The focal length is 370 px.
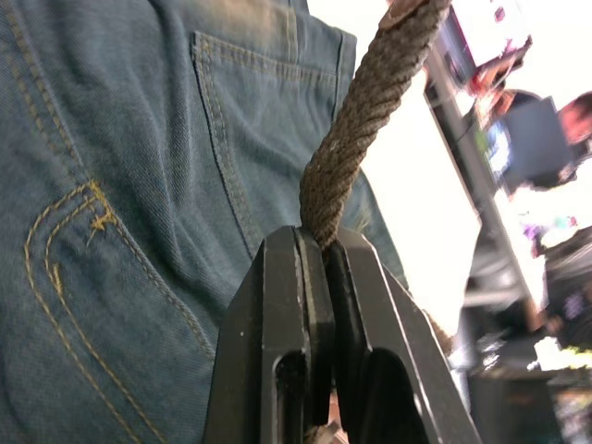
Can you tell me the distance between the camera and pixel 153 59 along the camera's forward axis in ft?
0.619

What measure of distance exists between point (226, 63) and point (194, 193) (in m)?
0.101

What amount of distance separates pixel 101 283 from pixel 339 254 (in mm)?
107

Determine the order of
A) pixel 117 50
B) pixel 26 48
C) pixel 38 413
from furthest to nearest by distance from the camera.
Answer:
pixel 117 50 → pixel 26 48 → pixel 38 413

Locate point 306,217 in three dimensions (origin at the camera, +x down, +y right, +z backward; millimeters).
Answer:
(-1, 3, -83)

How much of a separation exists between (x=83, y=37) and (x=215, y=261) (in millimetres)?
116

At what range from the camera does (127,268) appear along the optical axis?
0.492ft

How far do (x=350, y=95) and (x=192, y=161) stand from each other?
13.6cm

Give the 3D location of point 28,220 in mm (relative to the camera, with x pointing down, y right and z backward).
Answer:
(0, -94, -128)

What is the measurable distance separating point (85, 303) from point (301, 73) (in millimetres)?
242

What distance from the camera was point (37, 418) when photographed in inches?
4.53

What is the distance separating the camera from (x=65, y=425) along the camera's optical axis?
12.0cm

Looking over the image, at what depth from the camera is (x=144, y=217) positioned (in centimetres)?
16.2

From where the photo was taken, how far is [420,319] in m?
0.065

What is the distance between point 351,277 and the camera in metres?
0.067

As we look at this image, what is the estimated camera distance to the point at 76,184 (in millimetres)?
145

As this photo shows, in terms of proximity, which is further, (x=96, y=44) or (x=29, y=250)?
(x=96, y=44)

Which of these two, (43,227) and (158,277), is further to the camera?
(158,277)

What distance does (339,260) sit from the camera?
2.87 inches

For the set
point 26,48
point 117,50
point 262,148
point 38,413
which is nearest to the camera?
point 38,413

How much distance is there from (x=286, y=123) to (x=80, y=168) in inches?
6.29

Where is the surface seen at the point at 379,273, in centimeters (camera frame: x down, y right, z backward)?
(1.0, 1.6, -6.9)

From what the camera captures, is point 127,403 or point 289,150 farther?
point 289,150
